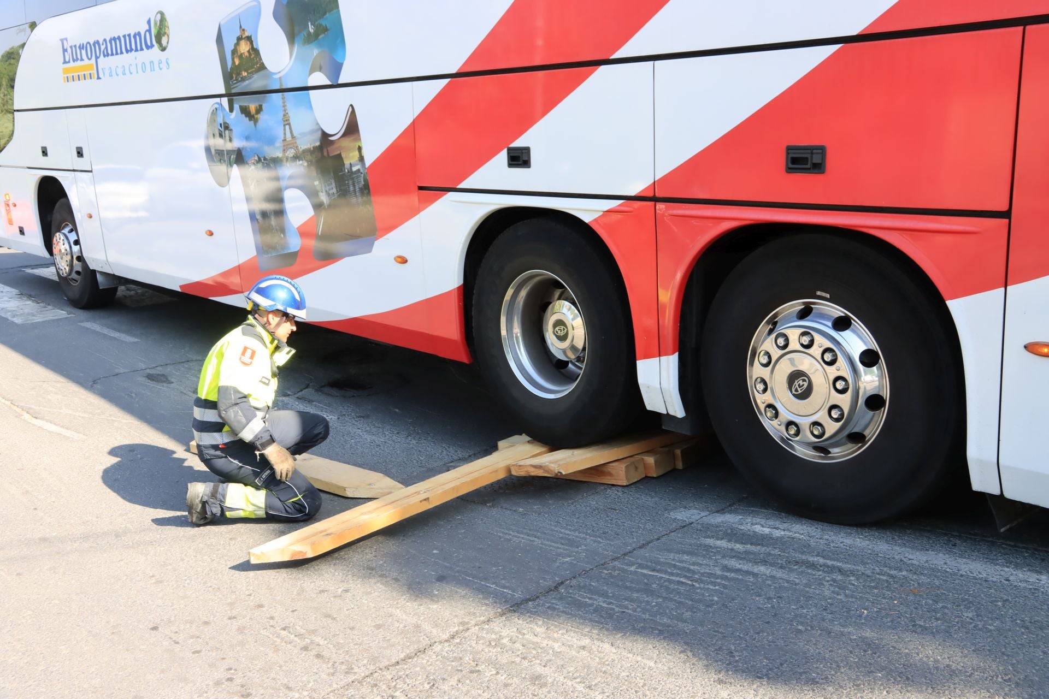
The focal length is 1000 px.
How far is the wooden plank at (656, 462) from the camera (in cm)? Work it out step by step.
Edges: (643, 467), (674, 457)
Actual size ≈ 15.6 cm
Size in the image = √((674 - 643)² + (467 - 457)²) = 33 px
Distance = focal length · actual size / size in the image = 1000 · 15.6 / 33 = 472.7 cm
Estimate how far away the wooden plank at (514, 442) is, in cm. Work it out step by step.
Edges: (497, 448), (530, 438)
Actual size ≈ 18.4 cm
Size in the image = √((530 - 497)² + (448 - 438)²) = 34 px
Distance = focal length · actual size / size in the image = 1000 · 18.4 / 34 = 541.2 cm
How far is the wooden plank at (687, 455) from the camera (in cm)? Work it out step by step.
Edges: (673, 458), (707, 445)
Actual size ≈ 17.9 cm
Size in the image = √((707 - 673)² + (458 - 445)²) = 36 px
Distance = focal length · actual size / size in the image = 1000 · 17.9 / 36 = 497.2 cm
